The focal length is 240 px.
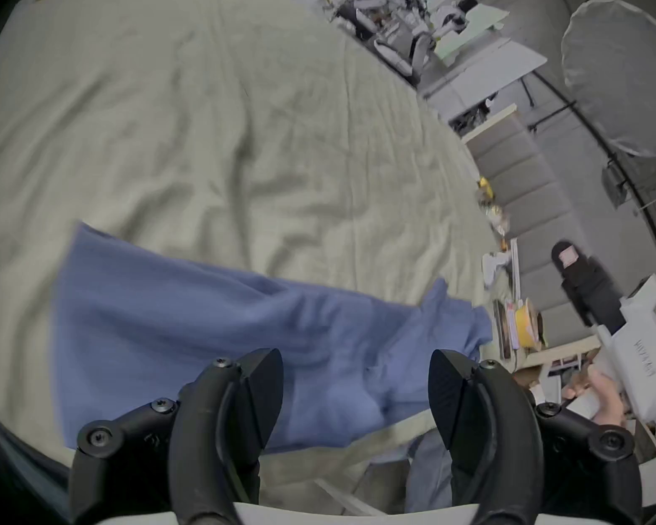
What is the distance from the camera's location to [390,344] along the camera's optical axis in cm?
22.3

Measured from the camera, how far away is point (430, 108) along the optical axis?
803 millimetres

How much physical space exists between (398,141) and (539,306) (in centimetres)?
78.9

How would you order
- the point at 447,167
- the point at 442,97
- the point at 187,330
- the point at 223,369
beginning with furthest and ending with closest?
the point at 442,97
the point at 447,167
the point at 187,330
the point at 223,369

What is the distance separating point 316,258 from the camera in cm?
20.4

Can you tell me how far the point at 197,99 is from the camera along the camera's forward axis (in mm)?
168

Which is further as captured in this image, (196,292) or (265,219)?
(265,219)

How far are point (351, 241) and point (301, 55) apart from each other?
35.3cm

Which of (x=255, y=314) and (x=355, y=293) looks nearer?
(x=255, y=314)

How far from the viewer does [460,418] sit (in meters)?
0.07

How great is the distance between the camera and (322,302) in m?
0.18

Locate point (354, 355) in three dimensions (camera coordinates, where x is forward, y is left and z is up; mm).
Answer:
(191, -21, -79)

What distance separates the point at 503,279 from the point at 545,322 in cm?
29.3

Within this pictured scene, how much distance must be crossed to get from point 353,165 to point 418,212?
0.14m

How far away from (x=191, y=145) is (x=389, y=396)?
0.27 metres

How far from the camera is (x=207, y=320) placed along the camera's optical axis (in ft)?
0.42

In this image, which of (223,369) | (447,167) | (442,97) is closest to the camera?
(223,369)

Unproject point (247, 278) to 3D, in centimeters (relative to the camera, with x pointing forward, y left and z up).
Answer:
(15.6, 5.4, -1.1)

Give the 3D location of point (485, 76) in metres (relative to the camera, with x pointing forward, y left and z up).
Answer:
(1.835, -1.842, 2.249)

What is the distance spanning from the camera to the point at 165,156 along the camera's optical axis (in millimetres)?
141

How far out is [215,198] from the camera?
0.528 ft

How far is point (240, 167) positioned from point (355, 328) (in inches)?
6.57

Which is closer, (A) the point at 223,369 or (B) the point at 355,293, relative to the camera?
(A) the point at 223,369
